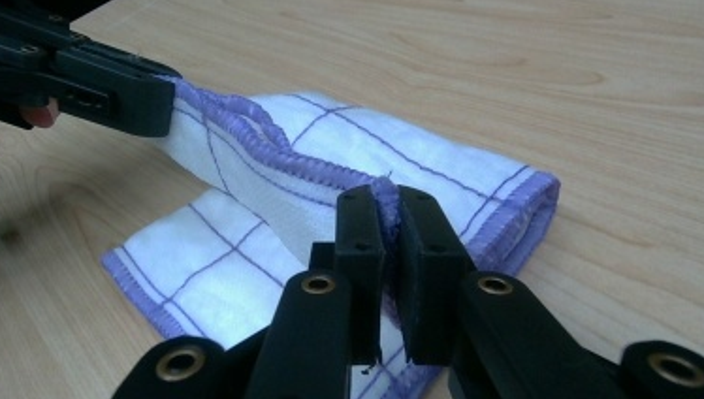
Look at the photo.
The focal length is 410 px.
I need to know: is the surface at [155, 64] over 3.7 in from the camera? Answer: Yep
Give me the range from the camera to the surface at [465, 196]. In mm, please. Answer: It's about 147 mm away.
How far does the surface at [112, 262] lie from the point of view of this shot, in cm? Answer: Estimated at 18.0 cm.
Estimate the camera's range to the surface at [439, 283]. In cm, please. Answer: 7.5 cm or so.
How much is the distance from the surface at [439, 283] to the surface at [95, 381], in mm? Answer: Straight line: 158 mm.
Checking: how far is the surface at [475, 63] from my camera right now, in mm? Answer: Around 249 mm.
